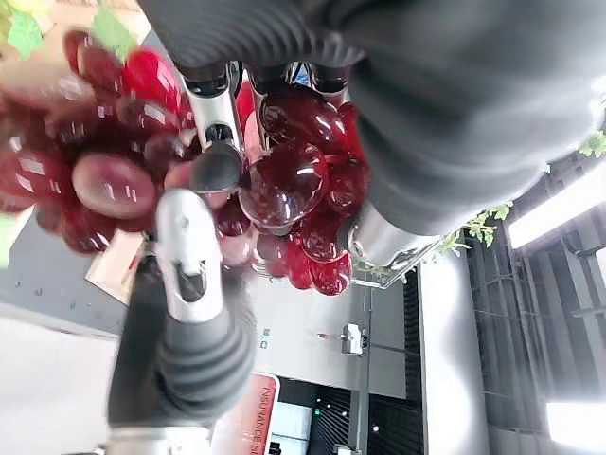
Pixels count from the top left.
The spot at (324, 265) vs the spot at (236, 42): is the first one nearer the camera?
No.
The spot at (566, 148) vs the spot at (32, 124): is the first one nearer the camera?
Yes.
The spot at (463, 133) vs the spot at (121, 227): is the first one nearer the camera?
Yes.
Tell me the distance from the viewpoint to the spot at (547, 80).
Seen from the camera, the spot at (547, 80) lies at a depth of 45mm.
